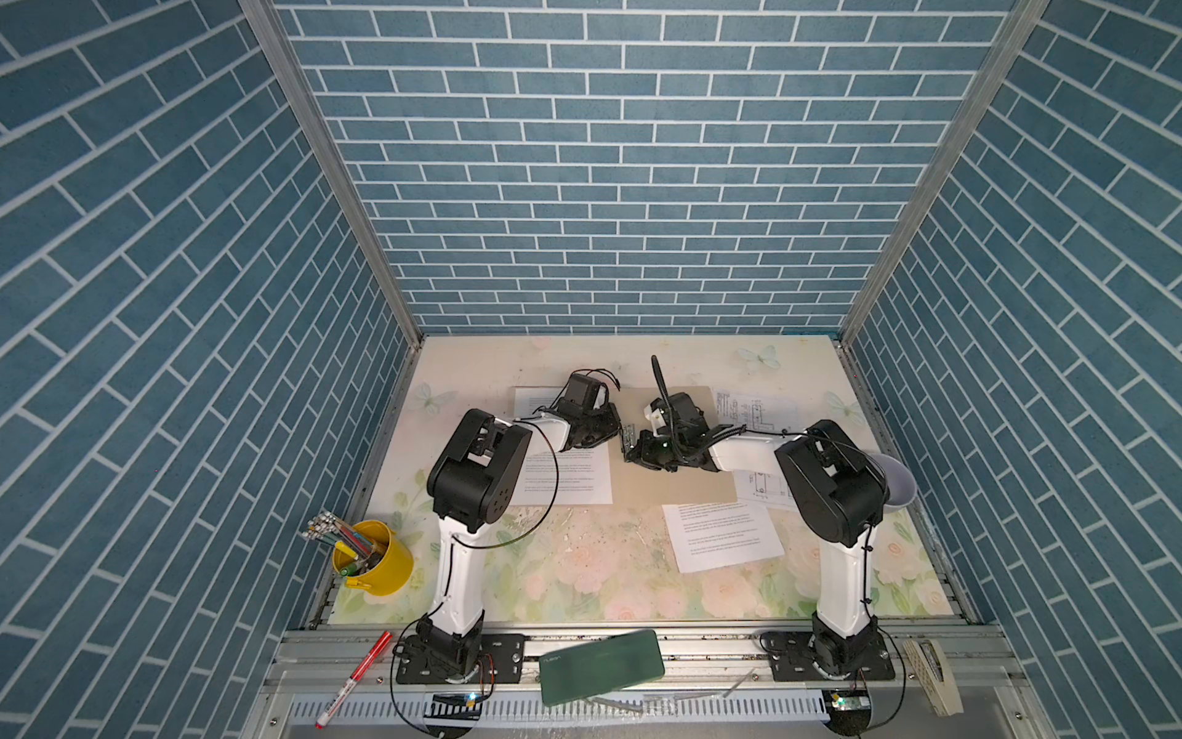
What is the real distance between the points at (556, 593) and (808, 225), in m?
0.941
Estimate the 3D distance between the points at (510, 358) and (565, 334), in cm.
17.2
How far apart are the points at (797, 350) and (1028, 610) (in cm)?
69.6
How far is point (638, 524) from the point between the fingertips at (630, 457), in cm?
14.6
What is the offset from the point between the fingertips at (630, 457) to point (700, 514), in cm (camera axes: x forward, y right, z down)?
-7.2, 13.9, 10.2
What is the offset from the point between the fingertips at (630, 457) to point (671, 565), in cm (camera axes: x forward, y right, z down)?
-13.8, 7.3, 17.8
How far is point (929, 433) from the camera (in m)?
0.956
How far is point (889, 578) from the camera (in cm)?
84.3
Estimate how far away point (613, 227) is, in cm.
102.6
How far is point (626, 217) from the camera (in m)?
1.005
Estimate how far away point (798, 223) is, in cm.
102.7
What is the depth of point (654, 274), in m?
1.131
